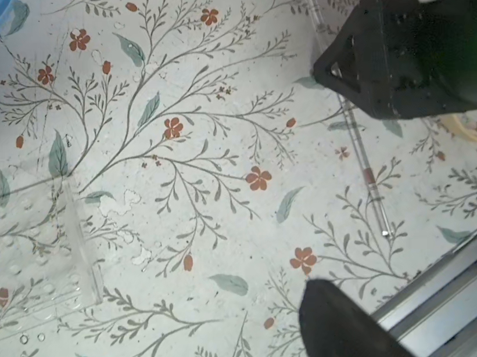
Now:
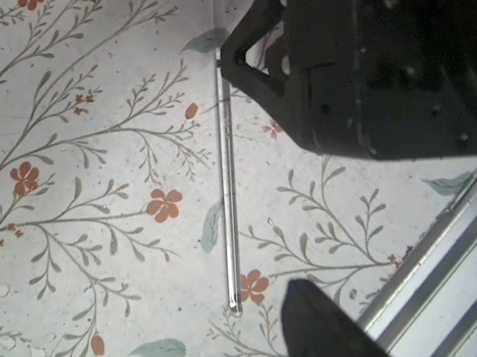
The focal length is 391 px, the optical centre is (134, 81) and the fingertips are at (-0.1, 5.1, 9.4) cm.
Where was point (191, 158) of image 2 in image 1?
[283, 153]
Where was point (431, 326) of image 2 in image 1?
[426, 336]
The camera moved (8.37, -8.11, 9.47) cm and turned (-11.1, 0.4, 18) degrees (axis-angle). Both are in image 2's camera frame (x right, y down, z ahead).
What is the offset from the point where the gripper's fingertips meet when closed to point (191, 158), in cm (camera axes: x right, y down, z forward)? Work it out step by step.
Same point in image 1: (283, 153)
Lens distortion: small
Without the rotation = (283, 153) rotated by (11.1, -0.4, -18) degrees = (282, 29)
Shift in y = 29 - 158 = -129 px
Pixels from centre = 29 - 81 = -52 px
Depth = (focal length · move down - pixels from centre · move ahead) / shift = (391 · (-8.11) - (-52) · 9.47) / (-129) = (-3171.01 - (-492.44)) / (-129) = -2678.57 / (-129) = 20.8 cm
Right of the camera ≈ 3.1 cm
Down from the camera ≈ 3.9 cm
Offset = (right, down, depth) - fingertips = (3.1, 3.9, 20.8) - (-0.1, 5.1, 9.4) = (3.2, -1.2, 11.4) cm
Would closing now pinch that exact spot? no
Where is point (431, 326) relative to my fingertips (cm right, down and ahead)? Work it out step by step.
Same point in image 1: (426, 336)
Lens distortion: small
Without the rotation = (426, 336) rotated by (11.1, -0.4, -18) degrees = (448, 149)
Shift in y = 149 - 326 = -177 px
Pixels from centre = 149 - 81 = 68 px
Depth = (focal length · move down - pixels from centre · move ahead) / shift = (391 · (-8.11) - 68 · 9.47) / (-177) = (-3171.01 - 643.96) / (-177) = -3814.97 / (-177) = 21.6 cm
Right of the camera ≈ 16.6 cm
Down from the camera ≈ 12.8 cm
Offset = (right, down, depth) - fingertips = (16.6, 12.8, 21.6) - (-0.1, 5.1, 9.4) = (16.7, 7.7, 12.2) cm
Would closing now pinch that exact spot? no
